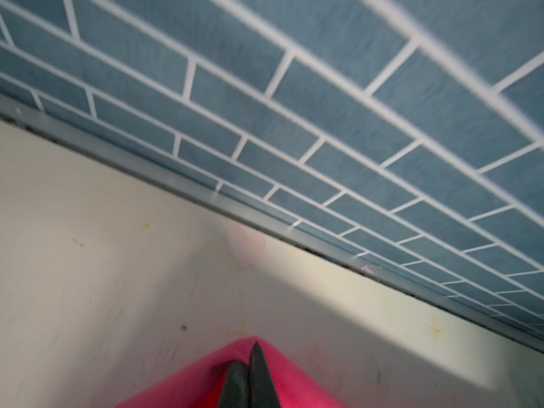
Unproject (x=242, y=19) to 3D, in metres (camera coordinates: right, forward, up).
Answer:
(-0.020, 0.150, 0.107)

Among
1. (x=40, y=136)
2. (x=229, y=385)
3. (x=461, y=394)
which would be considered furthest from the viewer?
(x=461, y=394)

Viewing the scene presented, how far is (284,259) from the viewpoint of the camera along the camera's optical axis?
295 mm

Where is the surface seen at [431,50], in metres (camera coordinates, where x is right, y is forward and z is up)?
(0.092, 0.153, 0.083)

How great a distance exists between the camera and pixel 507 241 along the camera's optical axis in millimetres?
287

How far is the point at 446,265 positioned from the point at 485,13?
1.031 ft

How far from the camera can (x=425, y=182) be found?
9.26 inches

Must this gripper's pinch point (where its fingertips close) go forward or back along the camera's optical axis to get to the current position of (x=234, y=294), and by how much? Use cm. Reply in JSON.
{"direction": "forward", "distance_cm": 15.7}

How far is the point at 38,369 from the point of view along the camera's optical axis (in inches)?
5.81

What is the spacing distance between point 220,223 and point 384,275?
0.949 ft

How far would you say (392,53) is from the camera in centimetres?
15.6

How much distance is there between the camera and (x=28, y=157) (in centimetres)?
20.3

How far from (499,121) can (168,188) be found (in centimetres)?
29.8

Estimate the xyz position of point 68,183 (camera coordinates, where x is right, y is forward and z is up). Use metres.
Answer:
(-0.207, 0.211, 0.020)

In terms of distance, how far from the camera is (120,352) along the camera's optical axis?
0.18 meters

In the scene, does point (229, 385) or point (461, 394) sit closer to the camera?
point (229, 385)

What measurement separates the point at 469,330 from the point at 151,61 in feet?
1.92

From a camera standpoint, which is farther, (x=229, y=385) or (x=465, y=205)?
(x=465, y=205)

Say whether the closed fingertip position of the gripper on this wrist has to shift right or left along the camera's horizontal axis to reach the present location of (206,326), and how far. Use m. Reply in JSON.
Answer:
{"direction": "left", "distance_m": 0.056}

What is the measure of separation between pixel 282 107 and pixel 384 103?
73mm

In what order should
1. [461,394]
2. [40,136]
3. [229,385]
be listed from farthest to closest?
[461,394]
[40,136]
[229,385]

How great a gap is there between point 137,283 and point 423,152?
10.99 inches

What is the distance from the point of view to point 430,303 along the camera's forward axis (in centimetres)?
42.3

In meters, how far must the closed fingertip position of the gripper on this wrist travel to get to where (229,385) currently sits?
0.03

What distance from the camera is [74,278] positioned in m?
0.18

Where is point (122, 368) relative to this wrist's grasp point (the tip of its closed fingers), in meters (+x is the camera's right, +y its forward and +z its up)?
(-0.117, 0.084, -0.074)

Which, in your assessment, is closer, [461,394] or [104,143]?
[104,143]
